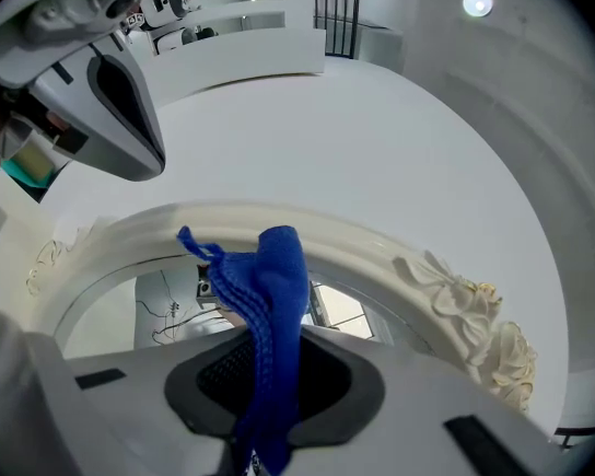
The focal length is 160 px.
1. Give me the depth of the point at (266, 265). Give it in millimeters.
Looks like 95 mm.
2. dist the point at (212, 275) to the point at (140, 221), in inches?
It's about 5 in.
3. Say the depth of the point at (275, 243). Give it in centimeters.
It's 10 cm away.
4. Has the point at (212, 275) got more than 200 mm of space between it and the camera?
No
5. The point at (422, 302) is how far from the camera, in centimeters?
It's roughly 10 cm from the lens.
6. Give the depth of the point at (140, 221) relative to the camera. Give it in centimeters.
Close to 13 cm.
